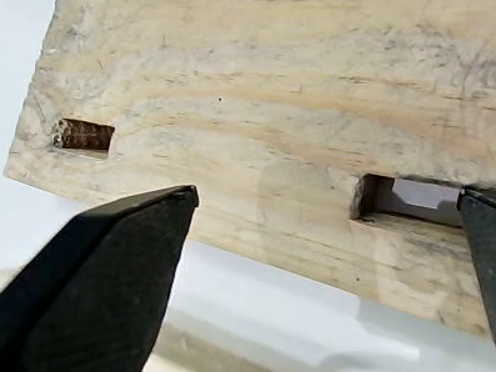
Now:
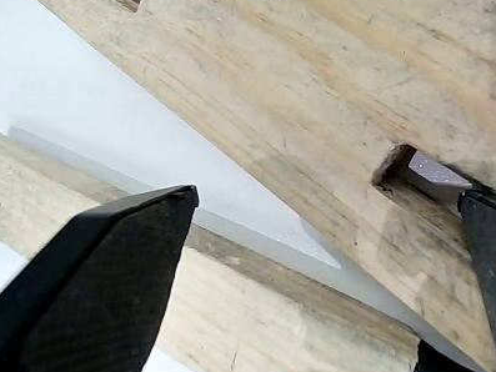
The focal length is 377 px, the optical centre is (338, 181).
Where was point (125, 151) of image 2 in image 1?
hidden
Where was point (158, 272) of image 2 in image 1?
on the gripper
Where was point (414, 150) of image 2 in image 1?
moved
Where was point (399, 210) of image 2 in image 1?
moved
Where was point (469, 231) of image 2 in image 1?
on the gripper
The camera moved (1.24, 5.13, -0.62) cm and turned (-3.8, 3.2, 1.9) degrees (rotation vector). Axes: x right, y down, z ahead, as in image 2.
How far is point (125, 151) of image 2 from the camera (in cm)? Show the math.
Same point in image 1: hidden, so can't triangulate
Depth ~ 15.7 cm
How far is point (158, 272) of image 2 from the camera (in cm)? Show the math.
Same point in image 1: it moves with the camera, so can't triangulate
Depth ~ 8.4 cm
